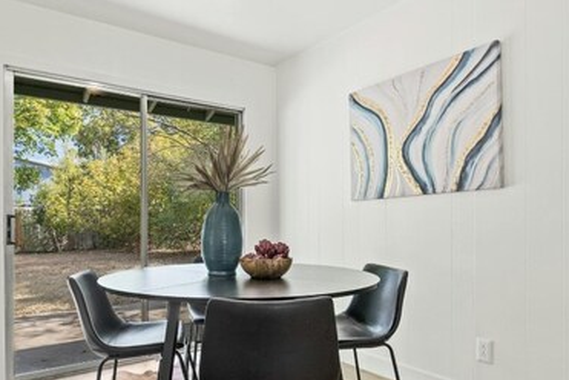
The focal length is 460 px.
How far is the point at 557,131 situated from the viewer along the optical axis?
2.32m

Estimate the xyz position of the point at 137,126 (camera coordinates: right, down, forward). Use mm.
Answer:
(-1144, -486, 3507)

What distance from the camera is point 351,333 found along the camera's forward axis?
2.14m

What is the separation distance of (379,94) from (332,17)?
0.65 metres

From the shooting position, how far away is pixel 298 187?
3922 millimetres

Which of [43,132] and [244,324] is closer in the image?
[244,324]

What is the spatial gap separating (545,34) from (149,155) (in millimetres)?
2632

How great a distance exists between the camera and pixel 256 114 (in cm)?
413

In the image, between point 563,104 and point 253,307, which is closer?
point 253,307

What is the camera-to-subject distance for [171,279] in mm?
1975

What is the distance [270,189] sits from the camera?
13.6 ft

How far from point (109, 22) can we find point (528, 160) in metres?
2.81

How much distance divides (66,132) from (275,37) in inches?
67.8

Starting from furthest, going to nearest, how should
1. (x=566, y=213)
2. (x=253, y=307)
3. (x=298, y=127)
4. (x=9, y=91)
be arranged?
(x=298, y=127) → (x=9, y=91) → (x=566, y=213) → (x=253, y=307)

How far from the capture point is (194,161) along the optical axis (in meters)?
2.21

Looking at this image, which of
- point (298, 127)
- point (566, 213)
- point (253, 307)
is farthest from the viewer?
point (298, 127)

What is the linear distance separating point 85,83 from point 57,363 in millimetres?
1986

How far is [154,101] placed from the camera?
3607 mm

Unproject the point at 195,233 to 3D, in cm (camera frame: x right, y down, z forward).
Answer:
(-76, 37, 382)

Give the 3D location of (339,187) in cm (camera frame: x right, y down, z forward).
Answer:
(41, -1, 352)

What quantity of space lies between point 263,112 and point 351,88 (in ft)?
3.28

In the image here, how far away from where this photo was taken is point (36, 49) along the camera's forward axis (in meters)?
2.98

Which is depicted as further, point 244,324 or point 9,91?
point 9,91
